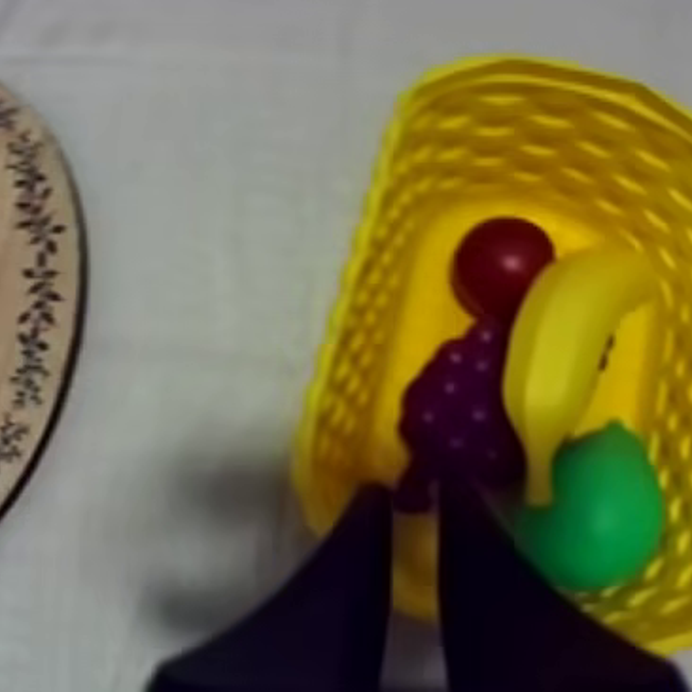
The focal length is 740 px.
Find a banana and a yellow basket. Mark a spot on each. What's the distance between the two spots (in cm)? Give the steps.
Banana: pixel (598, 282), depth ≈ 28.7 cm
Yellow basket: pixel (545, 142), depth ≈ 32.4 cm
Gap across the image ≈ 6.9 cm
Depth gap = 32.4 − 28.7 = 3.7 cm
Distance = √(gap across the image² + depth gap²) = √(6.9² + 3.7²) = 7.8 cm
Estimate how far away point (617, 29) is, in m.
0.416
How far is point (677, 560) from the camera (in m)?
0.286
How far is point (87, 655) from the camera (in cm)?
27.8
